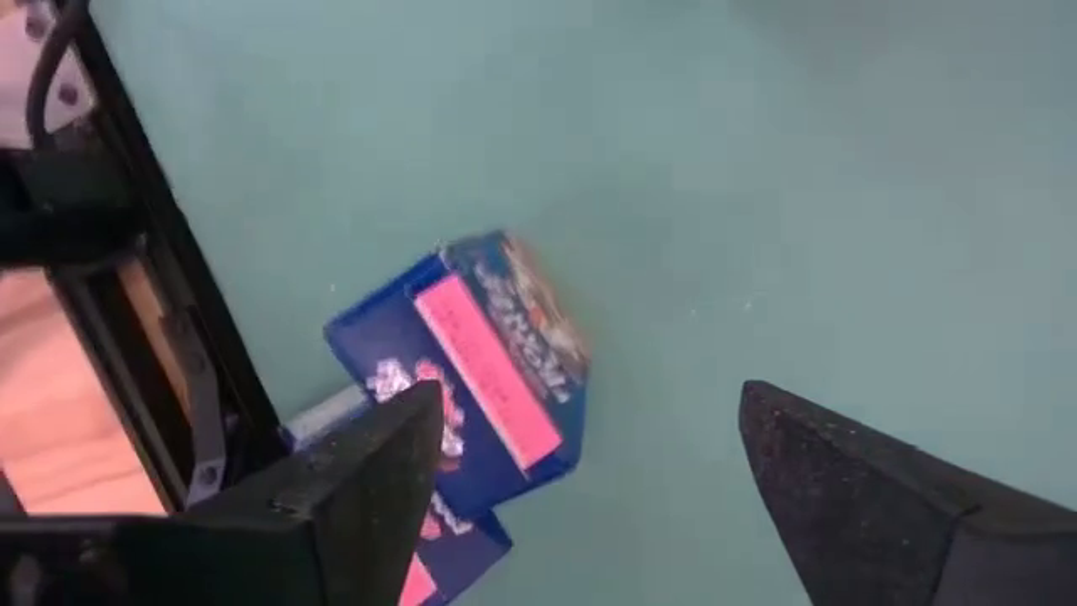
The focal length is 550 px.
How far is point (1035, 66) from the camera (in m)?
0.219
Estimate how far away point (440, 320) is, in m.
0.147
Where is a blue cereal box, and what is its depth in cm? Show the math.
Position in the image: (465, 325)
Edge pixels: (408, 270), (550, 478)
Size in the image = √((550 − 408)² + (478 − 270)²) = 252 px
Real size ≈ 6.9 cm
Depth = focal length × real size / size in the image = 550 × 6.9 / 252 = 15.1 cm
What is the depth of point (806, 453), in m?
0.083
